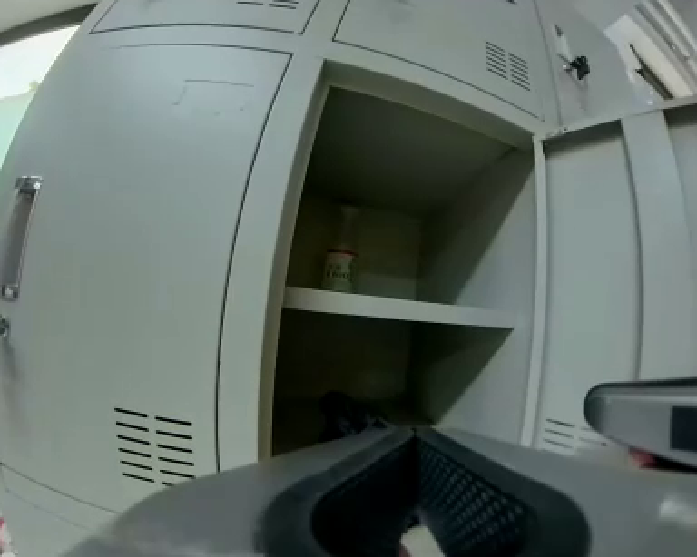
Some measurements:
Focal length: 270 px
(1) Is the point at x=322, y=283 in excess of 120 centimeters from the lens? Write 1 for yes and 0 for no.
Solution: 0
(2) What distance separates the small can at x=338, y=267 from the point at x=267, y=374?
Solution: 34.9 centimeters.
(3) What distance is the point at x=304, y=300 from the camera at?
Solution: 24.7 centimeters.
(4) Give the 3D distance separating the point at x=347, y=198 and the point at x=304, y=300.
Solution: 38.0 centimeters.
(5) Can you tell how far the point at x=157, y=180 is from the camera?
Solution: 19.0 centimeters.
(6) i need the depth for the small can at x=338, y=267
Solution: 53.2 centimeters.
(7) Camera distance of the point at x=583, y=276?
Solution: 20.1 centimeters.
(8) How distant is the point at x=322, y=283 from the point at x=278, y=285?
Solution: 34.0 centimeters.
